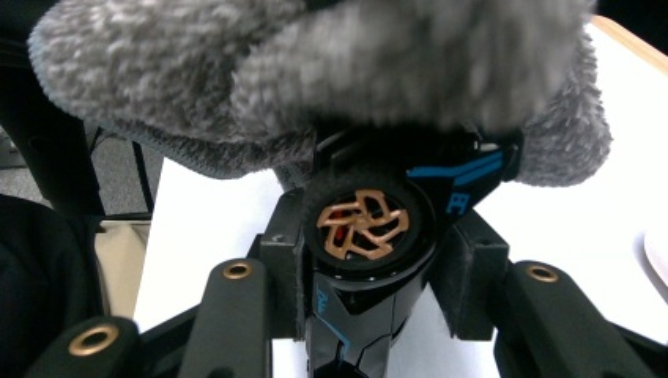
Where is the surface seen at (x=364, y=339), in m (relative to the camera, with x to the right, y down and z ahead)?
(0.008, 0.039, 0.089)

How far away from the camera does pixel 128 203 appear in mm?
1006

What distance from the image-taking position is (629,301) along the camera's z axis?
0.20 metres

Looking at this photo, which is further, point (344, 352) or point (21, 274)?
point (21, 274)

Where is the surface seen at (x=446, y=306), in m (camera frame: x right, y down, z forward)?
(0.027, 0.028, 0.081)

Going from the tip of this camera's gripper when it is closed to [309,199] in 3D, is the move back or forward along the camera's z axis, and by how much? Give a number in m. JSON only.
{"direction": "back", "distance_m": 0.042}

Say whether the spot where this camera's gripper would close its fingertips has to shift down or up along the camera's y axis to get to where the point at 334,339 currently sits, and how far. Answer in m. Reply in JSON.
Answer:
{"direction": "down", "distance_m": 0.033}

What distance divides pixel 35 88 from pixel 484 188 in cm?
41.5

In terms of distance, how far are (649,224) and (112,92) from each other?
31.5cm

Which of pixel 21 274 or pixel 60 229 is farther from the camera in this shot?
pixel 60 229

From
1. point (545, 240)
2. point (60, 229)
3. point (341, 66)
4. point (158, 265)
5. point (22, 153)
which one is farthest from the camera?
point (22, 153)

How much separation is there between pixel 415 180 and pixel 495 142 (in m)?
0.02

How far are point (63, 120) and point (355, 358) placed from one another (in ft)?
1.38

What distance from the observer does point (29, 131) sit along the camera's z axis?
1.169 ft

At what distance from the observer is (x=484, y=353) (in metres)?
0.17

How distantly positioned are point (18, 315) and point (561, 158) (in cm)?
29.7

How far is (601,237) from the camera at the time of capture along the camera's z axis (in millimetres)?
226

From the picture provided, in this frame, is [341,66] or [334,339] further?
[334,339]

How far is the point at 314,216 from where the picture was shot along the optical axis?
0.232 feet

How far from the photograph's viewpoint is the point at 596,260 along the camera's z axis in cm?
21.4

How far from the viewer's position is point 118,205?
99.9 cm

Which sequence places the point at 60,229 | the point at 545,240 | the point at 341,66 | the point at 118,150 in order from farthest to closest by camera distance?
1. the point at 118,150
2. the point at 60,229
3. the point at 545,240
4. the point at 341,66

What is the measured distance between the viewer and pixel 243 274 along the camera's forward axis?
66 mm

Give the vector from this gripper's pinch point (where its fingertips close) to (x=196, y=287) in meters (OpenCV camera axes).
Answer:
(-0.084, 0.047, 0.074)

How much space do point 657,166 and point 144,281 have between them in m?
0.38

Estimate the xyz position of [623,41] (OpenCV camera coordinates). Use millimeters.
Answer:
(362, -184, 425)

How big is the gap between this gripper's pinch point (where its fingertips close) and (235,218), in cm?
12.7
